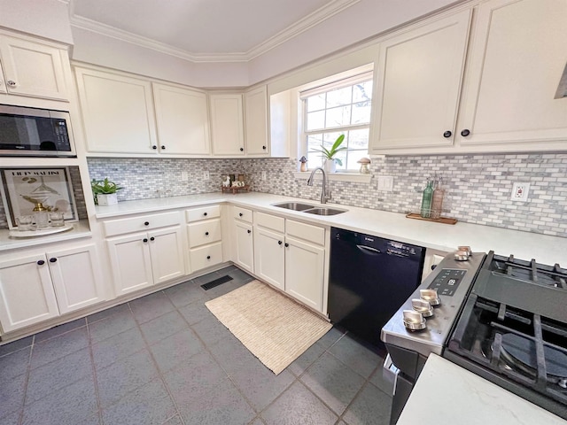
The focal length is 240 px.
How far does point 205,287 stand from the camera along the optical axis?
2.54 m

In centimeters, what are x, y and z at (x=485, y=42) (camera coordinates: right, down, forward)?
(104, -88, 122)

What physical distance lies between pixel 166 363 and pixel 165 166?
2.11 meters

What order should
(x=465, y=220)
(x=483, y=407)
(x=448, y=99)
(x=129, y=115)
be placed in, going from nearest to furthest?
(x=483, y=407) < (x=448, y=99) < (x=465, y=220) < (x=129, y=115)

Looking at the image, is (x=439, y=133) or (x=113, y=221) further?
(x=113, y=221)

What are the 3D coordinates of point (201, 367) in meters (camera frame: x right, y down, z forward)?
(-0.54, 1.02, 1.56)

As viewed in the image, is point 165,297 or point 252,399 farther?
point 165,297

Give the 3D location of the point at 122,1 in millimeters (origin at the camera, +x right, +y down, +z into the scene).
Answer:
(-1166, -1532, 1711)

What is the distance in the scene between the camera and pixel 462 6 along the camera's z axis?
1.27 metres

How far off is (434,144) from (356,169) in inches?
34.5

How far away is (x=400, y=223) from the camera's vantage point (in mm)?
1621

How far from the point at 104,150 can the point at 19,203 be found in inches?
30.2

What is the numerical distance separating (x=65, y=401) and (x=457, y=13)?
306 cm

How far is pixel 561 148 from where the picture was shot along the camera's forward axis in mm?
1094

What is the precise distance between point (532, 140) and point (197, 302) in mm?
2627

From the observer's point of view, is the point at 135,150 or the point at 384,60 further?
the point at 135,150

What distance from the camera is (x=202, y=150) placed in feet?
9.39

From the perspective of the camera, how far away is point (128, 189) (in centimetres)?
260

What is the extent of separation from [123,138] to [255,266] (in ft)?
6.00

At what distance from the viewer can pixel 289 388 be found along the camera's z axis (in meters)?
1.41

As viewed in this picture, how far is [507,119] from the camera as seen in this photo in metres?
1.20

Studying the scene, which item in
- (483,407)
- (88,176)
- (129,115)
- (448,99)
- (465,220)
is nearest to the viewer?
(483,407)

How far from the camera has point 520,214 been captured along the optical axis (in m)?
1.43
